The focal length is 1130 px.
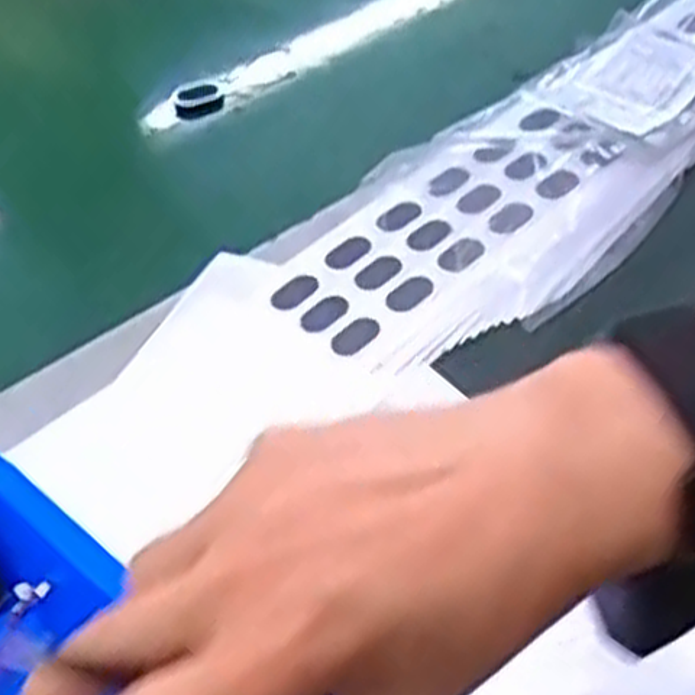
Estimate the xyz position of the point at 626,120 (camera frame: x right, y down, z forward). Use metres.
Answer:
(0.141, -0.113, 0.571)

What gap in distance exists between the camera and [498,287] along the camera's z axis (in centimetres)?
51.1

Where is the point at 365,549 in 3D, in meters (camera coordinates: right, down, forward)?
(0.004, 0.048, 0.267)

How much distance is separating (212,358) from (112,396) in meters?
0.047

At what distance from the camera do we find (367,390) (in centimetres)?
49.2

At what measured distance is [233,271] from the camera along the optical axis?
0.549m

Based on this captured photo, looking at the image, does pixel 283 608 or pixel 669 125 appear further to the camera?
pixel 669 125

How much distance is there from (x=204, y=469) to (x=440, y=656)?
0.737 ft

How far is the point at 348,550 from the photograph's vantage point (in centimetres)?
26.7

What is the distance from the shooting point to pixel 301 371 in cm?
50.0

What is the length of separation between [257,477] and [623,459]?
9.1cm

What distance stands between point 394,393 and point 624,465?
0.766 feet

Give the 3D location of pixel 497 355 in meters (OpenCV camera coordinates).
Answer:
(0.068, 0.004, 0.508)

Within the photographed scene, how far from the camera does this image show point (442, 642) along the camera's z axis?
10.67 inches

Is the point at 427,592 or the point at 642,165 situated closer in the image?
the point at 427,592

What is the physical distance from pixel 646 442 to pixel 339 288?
28.1 centimetres

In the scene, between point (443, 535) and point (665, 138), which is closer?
point (443, 535)

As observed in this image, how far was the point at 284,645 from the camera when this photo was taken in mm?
262

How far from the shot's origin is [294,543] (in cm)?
27.0

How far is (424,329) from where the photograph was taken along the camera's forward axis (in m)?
0.509

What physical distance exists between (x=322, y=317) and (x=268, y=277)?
4.2cm
